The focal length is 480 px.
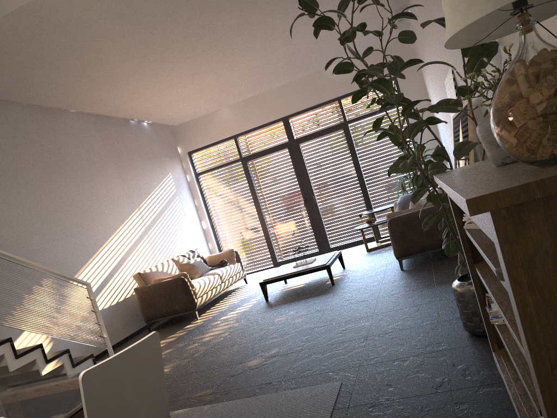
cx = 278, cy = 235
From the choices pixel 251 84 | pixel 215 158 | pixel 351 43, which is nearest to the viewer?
pixel 351 43

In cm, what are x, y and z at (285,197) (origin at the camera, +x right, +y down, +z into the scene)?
(15, -78, 1004)

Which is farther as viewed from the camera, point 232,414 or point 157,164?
point 157,164

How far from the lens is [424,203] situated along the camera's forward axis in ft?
20.5

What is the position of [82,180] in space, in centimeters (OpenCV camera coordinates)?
(-290, -81, 715)

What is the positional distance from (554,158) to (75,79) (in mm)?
5811

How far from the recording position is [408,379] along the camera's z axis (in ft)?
9.81

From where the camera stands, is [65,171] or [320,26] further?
[65,171]

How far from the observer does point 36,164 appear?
6.37m

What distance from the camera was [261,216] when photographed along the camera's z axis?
10166 mm

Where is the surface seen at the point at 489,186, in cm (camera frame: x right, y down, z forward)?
(51, -12, 117)

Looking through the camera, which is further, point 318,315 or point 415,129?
point 318,315

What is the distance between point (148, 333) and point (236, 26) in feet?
14.6

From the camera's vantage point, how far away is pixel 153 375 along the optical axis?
2.02 m

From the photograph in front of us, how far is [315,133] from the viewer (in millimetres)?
9616

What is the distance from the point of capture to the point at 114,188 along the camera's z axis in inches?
308

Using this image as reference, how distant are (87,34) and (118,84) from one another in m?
1.70

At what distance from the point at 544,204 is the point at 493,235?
0.46ft

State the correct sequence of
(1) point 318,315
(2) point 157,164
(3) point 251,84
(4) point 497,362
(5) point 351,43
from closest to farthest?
(4) point 497,362 < (1) point 318,315 < (5) point 351,43 < (3) point 251,84 < (2) point 157,164

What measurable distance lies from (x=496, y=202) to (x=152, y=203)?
27.1 ft

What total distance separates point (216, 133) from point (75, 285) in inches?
224

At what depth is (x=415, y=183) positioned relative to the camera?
9.95 feet

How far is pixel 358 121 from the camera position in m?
9.42
